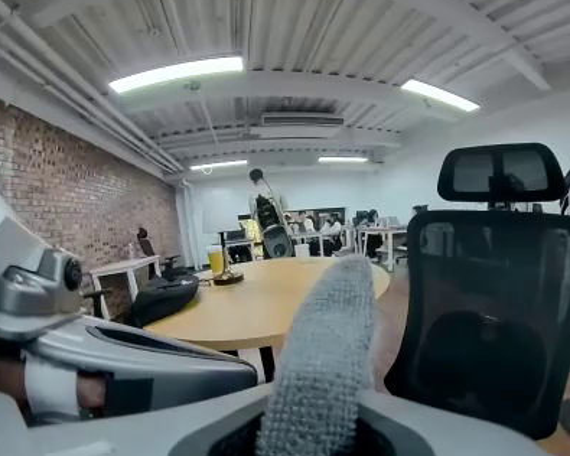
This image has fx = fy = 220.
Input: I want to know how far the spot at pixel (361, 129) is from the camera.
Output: 4.40 m.
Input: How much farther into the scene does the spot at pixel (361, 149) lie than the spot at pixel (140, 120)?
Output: 1.92 m.
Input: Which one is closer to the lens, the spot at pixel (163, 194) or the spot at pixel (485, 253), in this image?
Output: The spot at pixel (485, 253).
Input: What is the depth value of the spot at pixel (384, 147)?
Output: 4.92 m.
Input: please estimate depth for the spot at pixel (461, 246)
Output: 0.47 m.
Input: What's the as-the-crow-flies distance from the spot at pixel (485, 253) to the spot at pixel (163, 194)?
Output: 5.45 m.
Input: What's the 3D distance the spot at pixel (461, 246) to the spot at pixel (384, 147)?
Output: 5.24 m.
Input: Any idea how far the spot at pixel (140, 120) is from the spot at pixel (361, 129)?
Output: 4.03 m.
